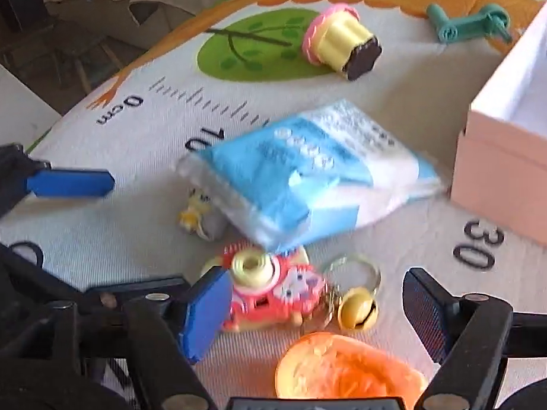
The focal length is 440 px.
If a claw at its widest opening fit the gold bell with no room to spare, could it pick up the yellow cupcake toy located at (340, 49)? no
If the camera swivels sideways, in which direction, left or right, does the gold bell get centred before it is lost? right
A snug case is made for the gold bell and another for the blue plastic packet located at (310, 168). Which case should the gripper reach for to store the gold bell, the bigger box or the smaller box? the smaller box
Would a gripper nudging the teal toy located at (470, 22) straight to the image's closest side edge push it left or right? right
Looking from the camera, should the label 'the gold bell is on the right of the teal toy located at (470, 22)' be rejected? yes
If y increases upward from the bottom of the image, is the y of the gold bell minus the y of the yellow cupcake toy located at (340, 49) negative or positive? negative
